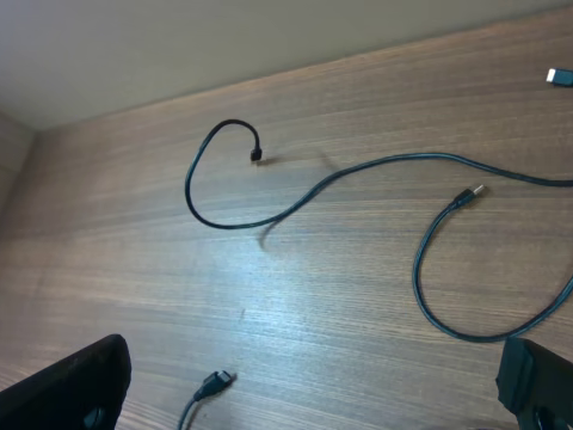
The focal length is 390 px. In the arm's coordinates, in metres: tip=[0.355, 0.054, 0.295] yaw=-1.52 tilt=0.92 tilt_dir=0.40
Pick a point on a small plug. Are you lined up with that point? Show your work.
Small plug: pixel (560, 77)
Where the gripper would land if lowered straight down: (459, 379)
Gap right in the picture ≈ 0.141 m
Gap up in the picture ≈ 0.292 m
Picture right, in the arm's axes = (cos(yaw), sin(yaw)) = (cos(-1.52), sin(-1.52)) = (0.051, -0.999)
Picture up, in the arm's axes = (-sin(yaw), cos(yaw)) = (0.999, 0.051)
Move = gap right · picture right + gap up · picture up = 0.141 · (0.051, -0.999) + 0.292 · (0.999, 0.051) = (0.299, -0.126) m
New position = tip + move = (0.355, 0.054) + (0.299, -0.126) = (0.654, -0.072) m
Length of the move = √(0.299² + (-0.126)²) = 0.324 m
Lined up (within 0.02 m)? 0.324 ≥ 0.02, so no
